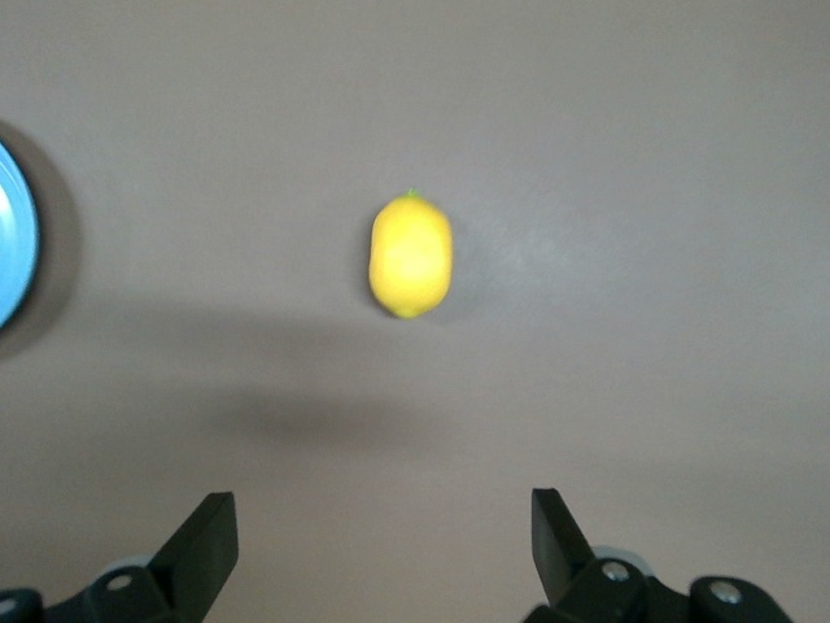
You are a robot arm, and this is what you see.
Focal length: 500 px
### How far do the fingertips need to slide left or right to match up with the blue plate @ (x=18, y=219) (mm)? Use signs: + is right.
-283

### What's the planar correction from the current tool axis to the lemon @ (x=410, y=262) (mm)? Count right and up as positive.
[7, 73]

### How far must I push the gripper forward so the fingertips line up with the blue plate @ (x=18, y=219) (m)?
0.221

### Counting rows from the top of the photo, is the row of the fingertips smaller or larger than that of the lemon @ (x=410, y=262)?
larger

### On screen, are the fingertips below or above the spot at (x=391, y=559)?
above

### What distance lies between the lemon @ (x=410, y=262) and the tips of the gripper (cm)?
18.9

